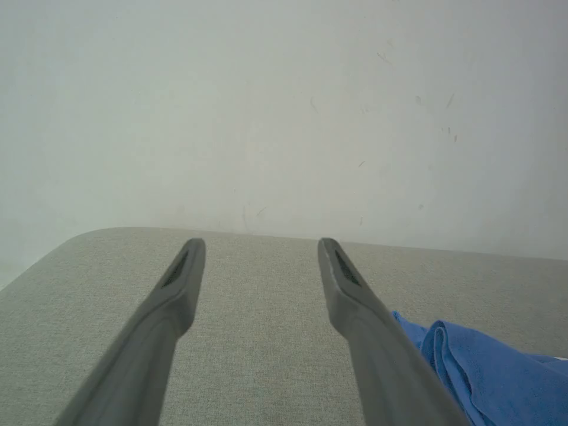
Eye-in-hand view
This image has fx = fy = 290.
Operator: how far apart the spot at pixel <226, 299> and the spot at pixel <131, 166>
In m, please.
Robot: approximately 0.438 metres
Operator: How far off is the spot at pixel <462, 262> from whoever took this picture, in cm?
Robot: approximately 48.4 centimetres
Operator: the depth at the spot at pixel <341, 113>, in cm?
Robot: approximately 58.7 centimetres
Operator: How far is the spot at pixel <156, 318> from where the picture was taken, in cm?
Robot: approximately 6.9 centimetres
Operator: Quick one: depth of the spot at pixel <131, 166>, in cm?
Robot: approximately 61.3 centimetres
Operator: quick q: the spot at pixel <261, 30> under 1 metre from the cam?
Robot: yep
